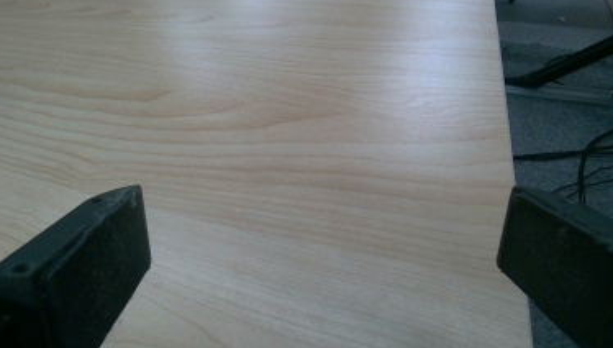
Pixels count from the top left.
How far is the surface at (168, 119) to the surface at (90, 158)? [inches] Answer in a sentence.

As the crow flies, the surface at (168, 119) to the surface at (90, 158) is 1.9 in.

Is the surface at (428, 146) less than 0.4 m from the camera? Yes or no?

Yes.

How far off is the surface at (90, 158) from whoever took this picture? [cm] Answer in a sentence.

The surface at (90, 158) lies at roughly 19.1 cm from the camera.

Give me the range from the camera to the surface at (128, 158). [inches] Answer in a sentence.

The range from the camera to the surface at (128, 158) is 7.5 in.

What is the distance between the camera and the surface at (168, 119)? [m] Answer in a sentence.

The depth of the surface at (168, 119) is 0.209 m.

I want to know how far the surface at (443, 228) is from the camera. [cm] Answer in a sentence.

The depth of the surface at (443, 228) is 15.6 cm.

